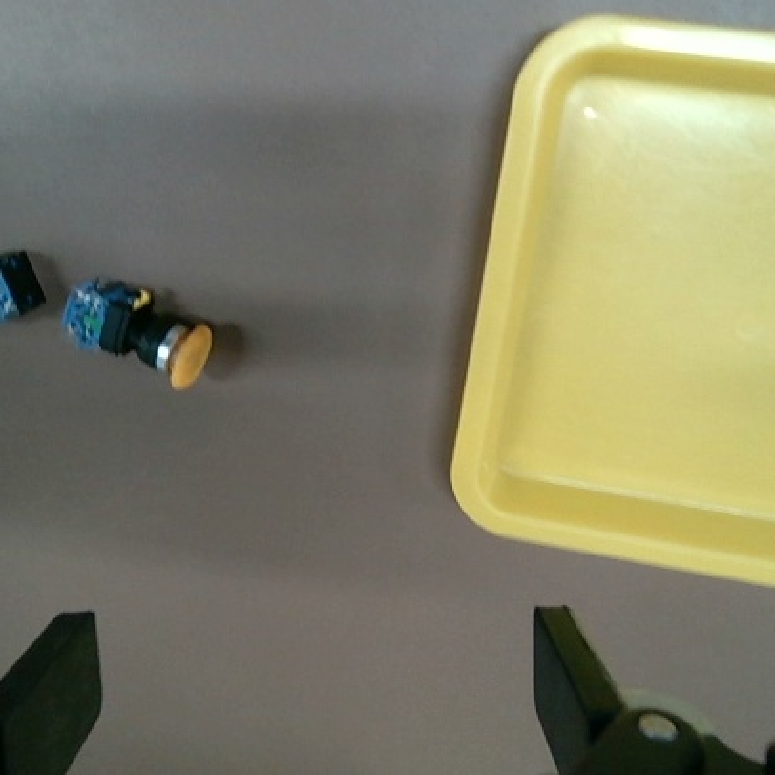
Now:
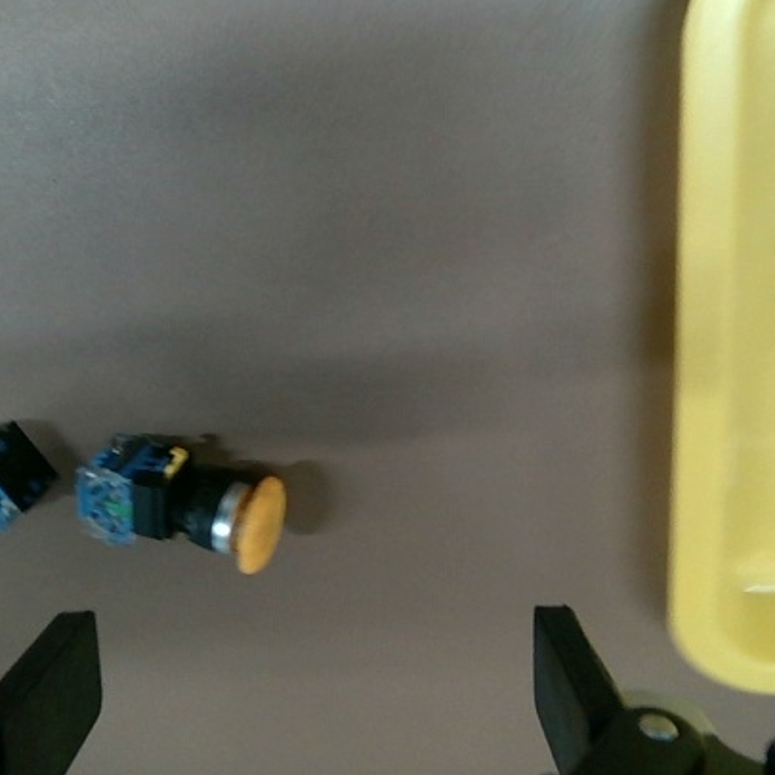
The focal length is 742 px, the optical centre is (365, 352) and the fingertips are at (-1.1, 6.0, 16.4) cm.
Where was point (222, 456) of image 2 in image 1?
[175, 309]
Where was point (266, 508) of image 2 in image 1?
[198, 342]
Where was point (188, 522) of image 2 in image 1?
[141, 341]
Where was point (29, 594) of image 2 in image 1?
out of view
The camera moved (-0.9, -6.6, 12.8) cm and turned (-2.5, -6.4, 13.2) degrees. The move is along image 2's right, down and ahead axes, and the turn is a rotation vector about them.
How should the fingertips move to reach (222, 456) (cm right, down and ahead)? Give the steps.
In image 1: (175, 309)
Lens distortion: small
Without the rotation = (175, 309) rotated by (2.5, 6.4, -13.2) degrees = (252, 312)
Parallax in y = 312 − 456 = -144 px
Pixels from centre = 312 − 352 = -40 px
Depth = (focal length × move down − pixels from centre × move ahead) / parallax = (742 × (-6.6) − (-40) × 12.8) / (-144) = (-4897.2 − (-512)) / (-144) = -4385.2 / (-144) = 30.5 cm
Right of the camera = (x − centre x) × depth / focal length = (222 − 365) × 30.5 / 742 = -5.9 cm
Down from the camera = (y − centre y) × depth / focal length = (456 − 352) × 30.5 / 742 = 4.3 cm
Offset = (right, down, depth) − fingertips = (-5.9, 4.3, 30.5) − (-1.1, 6.0, 16.4) = (-4.8, -1.7, 14.1) cm
Would the fingertips close on that exact spot? no
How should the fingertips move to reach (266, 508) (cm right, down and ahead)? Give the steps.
In image 1: (198, 342)
Lens distortion: small
Without the rotation = (198, 342) rotated by (2.5, 6.4, -13.2) degrees = (281, 339)
Parallax in y = 339 − 508 = -169 px
Pixels from centre = 339 − 352 = -13 px
Depth = (focal length × move down − pixels from centre × move ahead) / parallax = (742 × (-6.6) − (-13) × 12.8) / (-169) = (-4897.2 − (-166.4)) / (-169) = -4730.8 / (-169) = 28.0 cm
Right of the camera = (x − centre x) × depth / focal length = (266 − 365) × 28.0 / 742 = -3.7 cm
Down from the camera = (y − centre y) × depth / focal length = (508 − 352) × 28.0 / 742 = 5.9 cm
Offset = (right, down, depth) − fingertips = (-3.7, 5.9, 28.0) − (-1.1, 6.0, 16.4) = (-2.6, -0.1, 11.6) cm
Would the fingertips close on that exact spot? no
